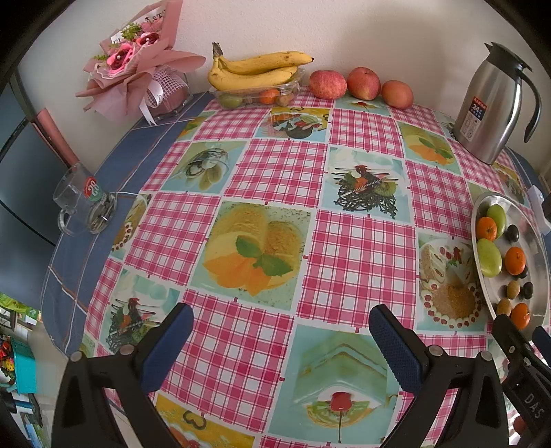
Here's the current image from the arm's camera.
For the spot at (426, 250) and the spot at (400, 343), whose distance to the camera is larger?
The spot at (426, 250).
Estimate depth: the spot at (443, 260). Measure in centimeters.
19.5 cm.
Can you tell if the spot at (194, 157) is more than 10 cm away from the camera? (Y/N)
Y.
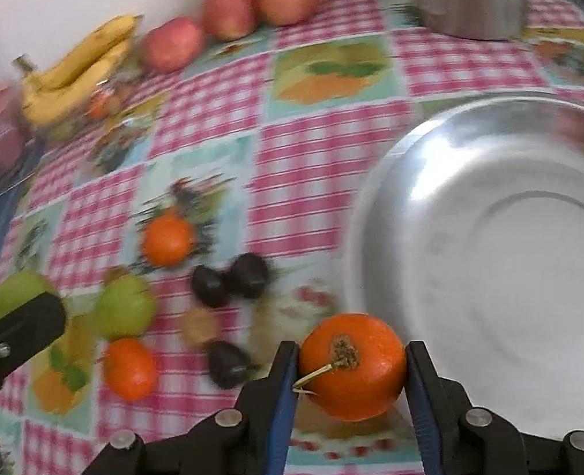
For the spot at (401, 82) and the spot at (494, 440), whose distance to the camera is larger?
The spot at (401, 82).
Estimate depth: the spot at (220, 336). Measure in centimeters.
20.6 cm.
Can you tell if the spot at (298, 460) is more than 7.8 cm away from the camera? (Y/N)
Y.
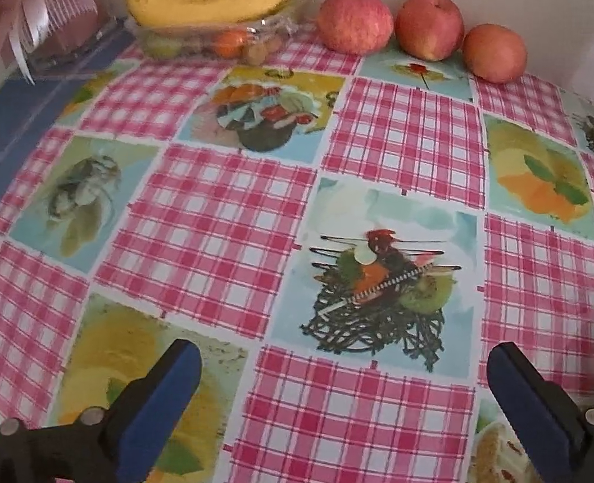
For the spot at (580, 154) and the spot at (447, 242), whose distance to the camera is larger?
The spot at (580, 154).
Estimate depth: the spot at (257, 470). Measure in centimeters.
14.9 cm.
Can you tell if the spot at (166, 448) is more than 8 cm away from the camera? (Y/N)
Y.
